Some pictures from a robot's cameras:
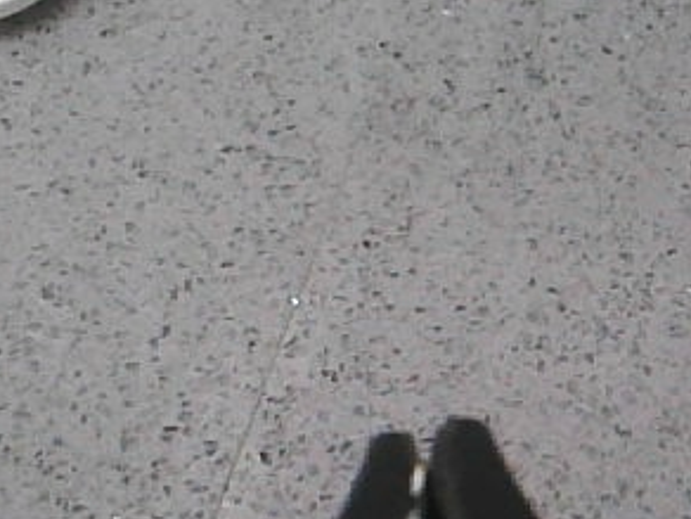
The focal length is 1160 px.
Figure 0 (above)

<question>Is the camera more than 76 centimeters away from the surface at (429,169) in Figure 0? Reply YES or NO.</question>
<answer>NO</answer>
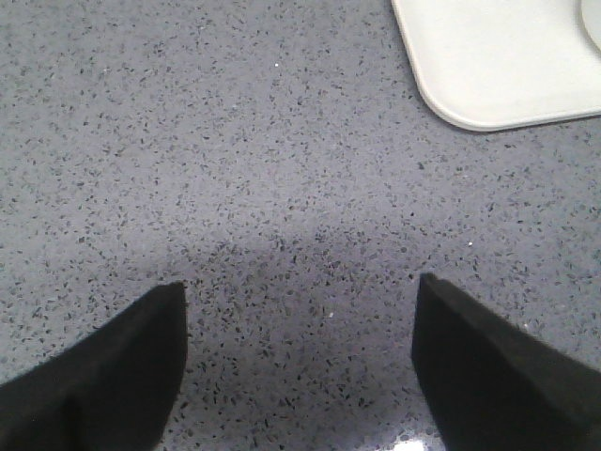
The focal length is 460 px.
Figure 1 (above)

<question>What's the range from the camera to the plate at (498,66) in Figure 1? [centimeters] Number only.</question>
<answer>26.9</answer>
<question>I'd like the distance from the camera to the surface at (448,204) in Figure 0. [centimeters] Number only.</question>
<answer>30.3</answer>
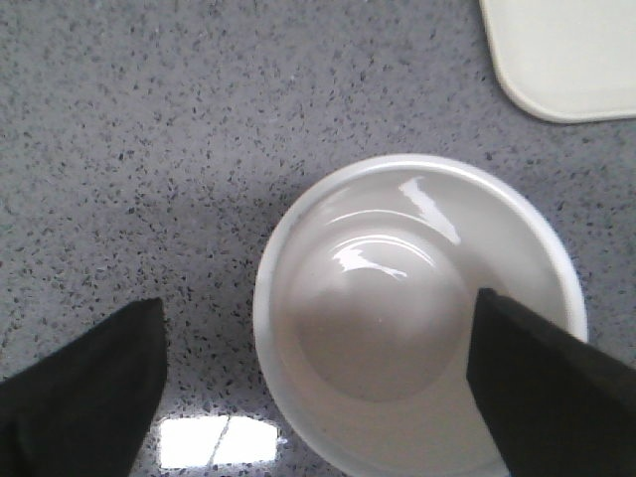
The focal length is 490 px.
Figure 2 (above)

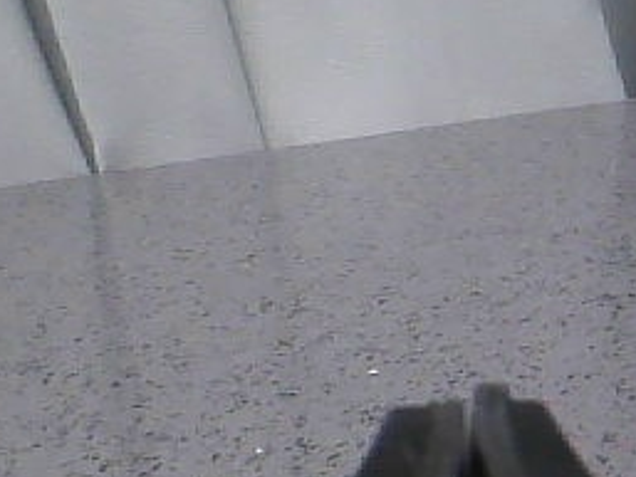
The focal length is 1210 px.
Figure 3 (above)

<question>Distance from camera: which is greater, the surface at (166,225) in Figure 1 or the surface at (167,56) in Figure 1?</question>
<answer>surface at (167,56) in Figure 1</answer>
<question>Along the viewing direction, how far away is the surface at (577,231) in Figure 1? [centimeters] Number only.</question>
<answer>23.5</answer>
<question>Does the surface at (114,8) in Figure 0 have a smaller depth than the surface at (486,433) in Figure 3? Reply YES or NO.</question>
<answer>NO</answer>
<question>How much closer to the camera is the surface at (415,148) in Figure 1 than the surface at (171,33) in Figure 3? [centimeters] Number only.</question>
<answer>36.2</answer>
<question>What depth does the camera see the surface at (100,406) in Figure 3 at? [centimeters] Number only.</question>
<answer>38.6</answer>
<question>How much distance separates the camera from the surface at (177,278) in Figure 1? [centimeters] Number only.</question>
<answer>21.9</answer>
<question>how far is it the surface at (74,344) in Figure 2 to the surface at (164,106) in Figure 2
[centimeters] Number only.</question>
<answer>18.3</answer>
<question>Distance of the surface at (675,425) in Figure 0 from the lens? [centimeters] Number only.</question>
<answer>27.7</answer>
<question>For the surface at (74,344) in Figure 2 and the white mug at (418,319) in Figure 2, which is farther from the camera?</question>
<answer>white mug at (418,319) in Figure 2</answer>
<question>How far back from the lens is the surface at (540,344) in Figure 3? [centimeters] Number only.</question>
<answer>36.7</answer>
